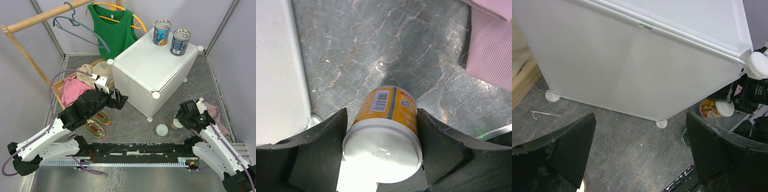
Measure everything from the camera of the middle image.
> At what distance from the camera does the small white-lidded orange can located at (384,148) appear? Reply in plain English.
The estimated depth of the small white-lidded orange can located at (384,148) from the camera is 11.1 centimetres.
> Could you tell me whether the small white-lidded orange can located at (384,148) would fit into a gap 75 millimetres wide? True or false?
true
